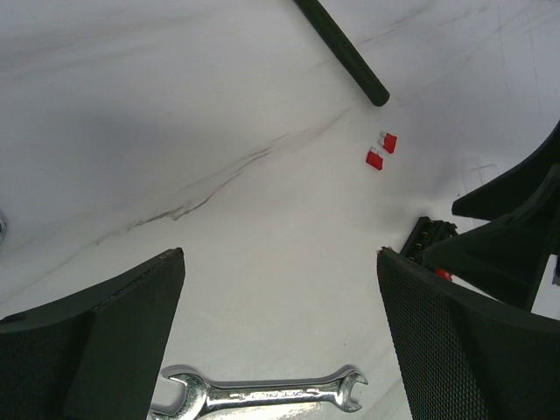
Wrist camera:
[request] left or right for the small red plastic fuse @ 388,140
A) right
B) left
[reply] A
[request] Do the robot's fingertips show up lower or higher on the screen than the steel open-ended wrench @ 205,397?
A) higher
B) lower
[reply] A
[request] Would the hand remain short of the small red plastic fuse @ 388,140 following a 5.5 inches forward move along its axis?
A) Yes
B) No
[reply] A
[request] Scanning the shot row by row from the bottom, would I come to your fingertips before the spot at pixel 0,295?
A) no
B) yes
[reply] A
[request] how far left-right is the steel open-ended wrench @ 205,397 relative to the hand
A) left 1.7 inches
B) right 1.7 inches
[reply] A
